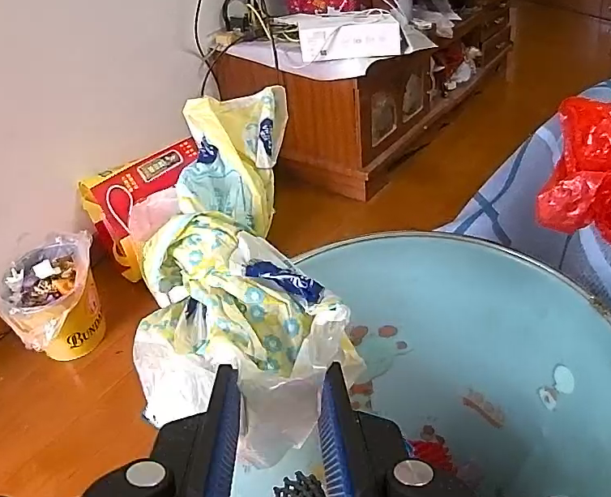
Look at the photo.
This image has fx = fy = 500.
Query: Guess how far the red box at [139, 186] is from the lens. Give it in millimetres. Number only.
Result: 1101
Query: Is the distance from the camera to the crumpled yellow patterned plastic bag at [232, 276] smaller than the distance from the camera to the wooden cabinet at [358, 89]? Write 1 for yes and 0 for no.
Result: 1
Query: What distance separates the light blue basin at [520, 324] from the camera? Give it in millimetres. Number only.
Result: 284
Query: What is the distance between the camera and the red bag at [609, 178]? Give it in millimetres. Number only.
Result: 161
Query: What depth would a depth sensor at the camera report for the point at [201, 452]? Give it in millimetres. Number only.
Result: 84
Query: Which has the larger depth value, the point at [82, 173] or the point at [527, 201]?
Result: point at [82, 173]
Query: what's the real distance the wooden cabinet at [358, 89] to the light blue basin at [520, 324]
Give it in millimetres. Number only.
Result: 978
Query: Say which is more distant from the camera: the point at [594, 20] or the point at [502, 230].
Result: point at [594, 20]
